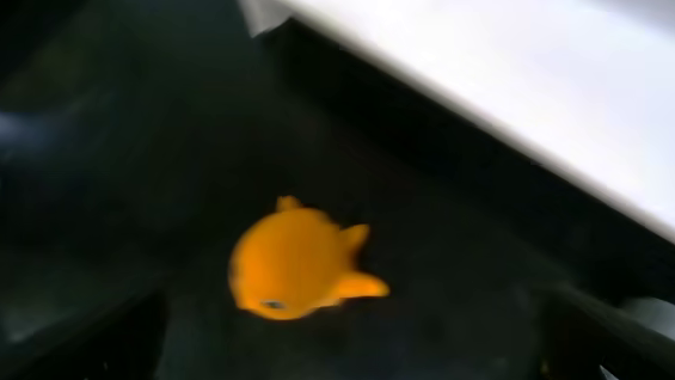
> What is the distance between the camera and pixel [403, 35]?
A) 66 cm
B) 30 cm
B)
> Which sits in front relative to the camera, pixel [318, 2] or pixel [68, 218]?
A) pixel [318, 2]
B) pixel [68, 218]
A)
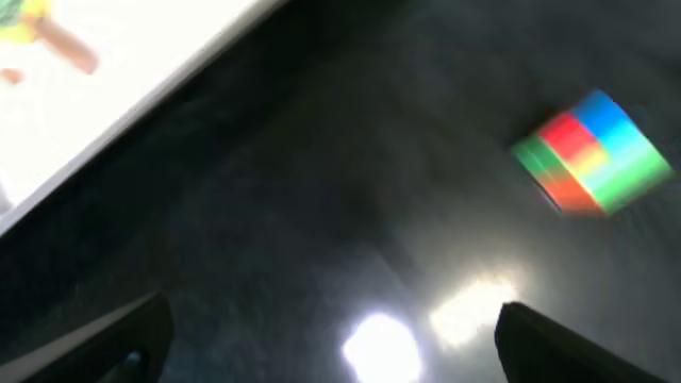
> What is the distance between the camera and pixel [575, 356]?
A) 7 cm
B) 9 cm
A)
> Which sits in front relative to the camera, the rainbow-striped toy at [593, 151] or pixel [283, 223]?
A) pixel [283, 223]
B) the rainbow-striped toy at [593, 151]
B)
